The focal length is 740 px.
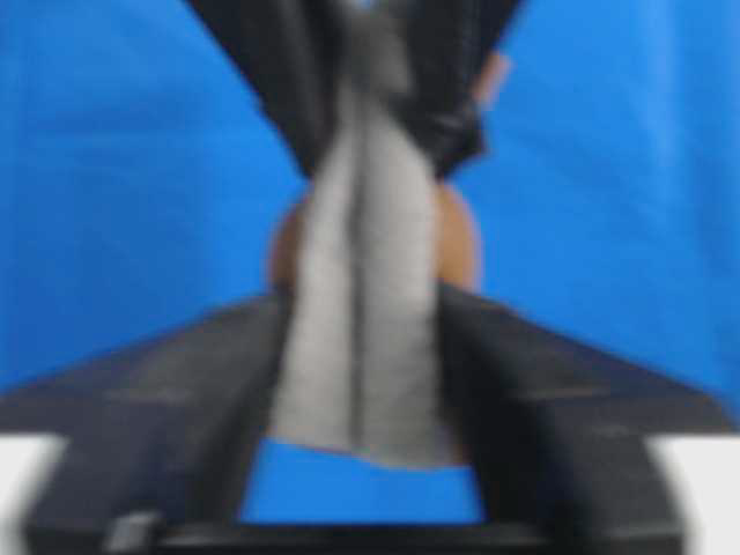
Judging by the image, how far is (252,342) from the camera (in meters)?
0.096

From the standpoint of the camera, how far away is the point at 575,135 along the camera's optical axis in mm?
282

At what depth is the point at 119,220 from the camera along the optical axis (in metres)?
0.293

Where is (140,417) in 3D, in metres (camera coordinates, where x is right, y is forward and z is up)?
(-0.019, 0.065, -0.013)

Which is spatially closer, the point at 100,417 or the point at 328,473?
the point at 100,417

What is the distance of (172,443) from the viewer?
6.7cm

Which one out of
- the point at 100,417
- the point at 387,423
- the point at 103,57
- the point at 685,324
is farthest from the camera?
the point at 103,57

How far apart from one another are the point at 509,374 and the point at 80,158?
26.0 centimetres

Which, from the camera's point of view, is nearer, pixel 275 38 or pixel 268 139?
pixel 275 38

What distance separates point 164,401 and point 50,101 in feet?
0.882

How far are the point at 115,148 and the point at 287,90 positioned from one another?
204mm

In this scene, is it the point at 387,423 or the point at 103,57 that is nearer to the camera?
the point at 387,423

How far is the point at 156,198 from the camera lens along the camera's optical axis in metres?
0.293

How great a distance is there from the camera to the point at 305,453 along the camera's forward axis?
0.914 ft

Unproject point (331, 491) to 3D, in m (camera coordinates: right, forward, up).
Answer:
(-0.010, 0.276, -0.082)

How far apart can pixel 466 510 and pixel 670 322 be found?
179 millimetres

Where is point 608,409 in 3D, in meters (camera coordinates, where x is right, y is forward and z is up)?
(0.022, 0.064, -0.012)

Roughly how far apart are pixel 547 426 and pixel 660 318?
22.8 centimetres

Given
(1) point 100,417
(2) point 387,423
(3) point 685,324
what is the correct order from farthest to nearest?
(3) point 685,324 → (2) point 387,423 → (1) point 100,417

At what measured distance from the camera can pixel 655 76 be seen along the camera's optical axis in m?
0.281

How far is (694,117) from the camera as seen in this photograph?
27.8 cm

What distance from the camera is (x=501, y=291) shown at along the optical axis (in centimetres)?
27.8
